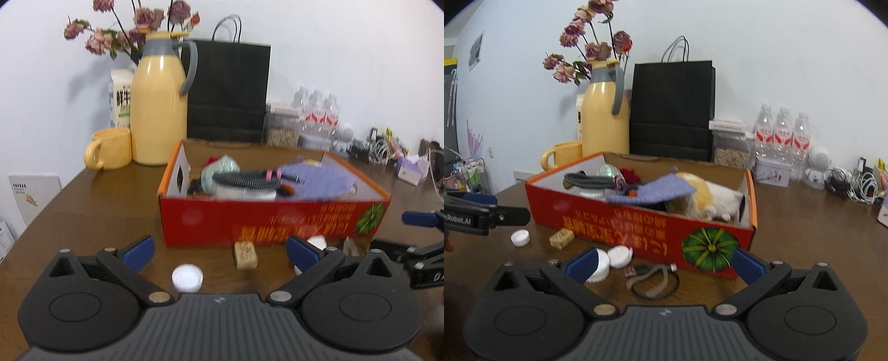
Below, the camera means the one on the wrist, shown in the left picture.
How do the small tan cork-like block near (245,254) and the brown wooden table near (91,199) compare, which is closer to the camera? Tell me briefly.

The small tan cork-like block, by the look of it.

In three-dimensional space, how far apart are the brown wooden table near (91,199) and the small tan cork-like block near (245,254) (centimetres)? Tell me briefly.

That's roughly 27.3 cm.

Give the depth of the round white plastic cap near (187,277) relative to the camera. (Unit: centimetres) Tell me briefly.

Maybe 18.7 cm.

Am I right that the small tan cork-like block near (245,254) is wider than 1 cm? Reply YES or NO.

YES

